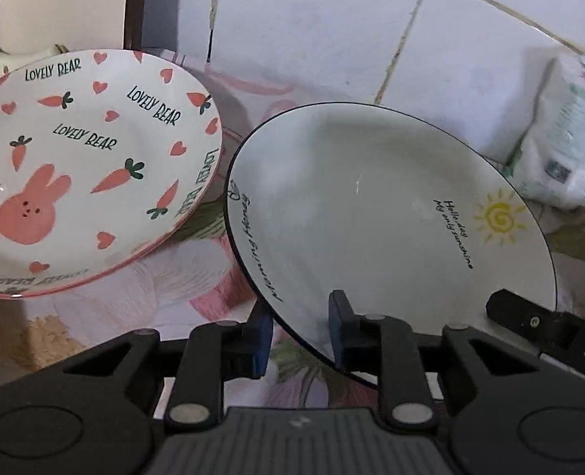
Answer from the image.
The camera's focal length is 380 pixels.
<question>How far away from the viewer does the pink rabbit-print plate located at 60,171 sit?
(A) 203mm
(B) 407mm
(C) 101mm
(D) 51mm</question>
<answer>(A) 203mm</answer>
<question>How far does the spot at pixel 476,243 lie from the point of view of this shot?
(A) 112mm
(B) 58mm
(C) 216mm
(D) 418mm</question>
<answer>(C) 216mm</answer>
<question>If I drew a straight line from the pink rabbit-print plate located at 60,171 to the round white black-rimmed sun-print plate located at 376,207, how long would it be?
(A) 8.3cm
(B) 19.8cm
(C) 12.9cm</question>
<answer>(B) 19.8cm</answer>
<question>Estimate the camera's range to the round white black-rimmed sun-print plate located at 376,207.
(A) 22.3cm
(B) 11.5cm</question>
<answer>(A) 22.3cm</answer>
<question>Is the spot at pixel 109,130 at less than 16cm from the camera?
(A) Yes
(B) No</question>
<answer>(B) No</answer>
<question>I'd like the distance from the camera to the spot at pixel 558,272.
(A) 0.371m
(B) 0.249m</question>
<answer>(B) 0.249m</answer>
